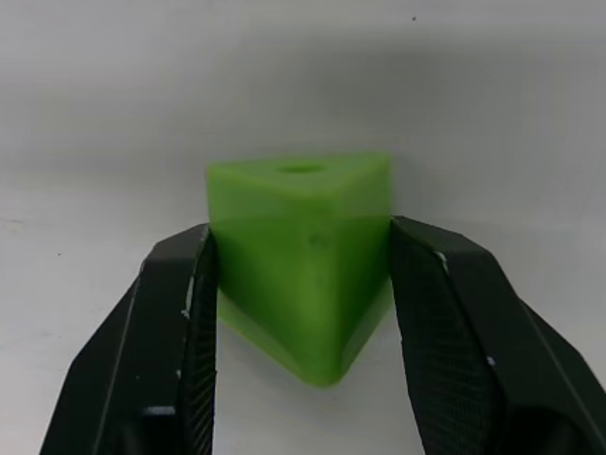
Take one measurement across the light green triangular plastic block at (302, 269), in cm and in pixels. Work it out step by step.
Real size ≈ 3.7 cm
Edge pixels: (297, 156), (309, 384)
Size in the image = √((309 − 297)² + (384 − 156)²) = 228 px
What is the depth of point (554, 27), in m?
0.090
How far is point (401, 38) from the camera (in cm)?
9.2
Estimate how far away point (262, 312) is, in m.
0.089
